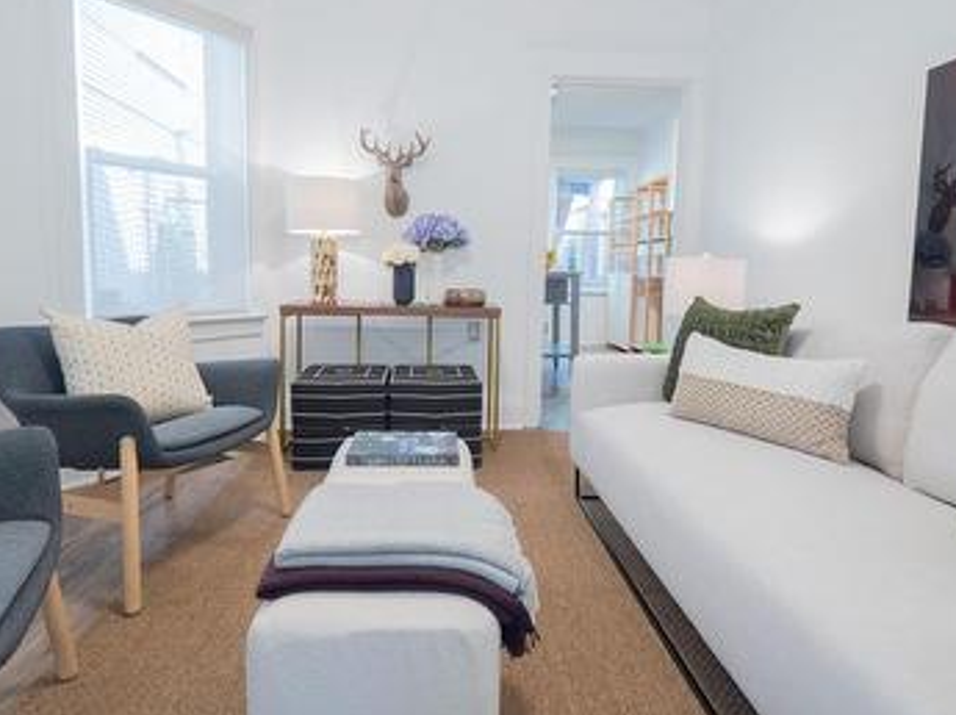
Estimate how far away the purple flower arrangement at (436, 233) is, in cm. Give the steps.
Edges: (402, 233), (469, 233)
True size: about 35.9 cm
Apparent size = 469 - 402 = 67 px
Focal length: about 580 px
Depth = focal length * true size / apparent size = 580 * 35.9 / 67 = 310.8 cm
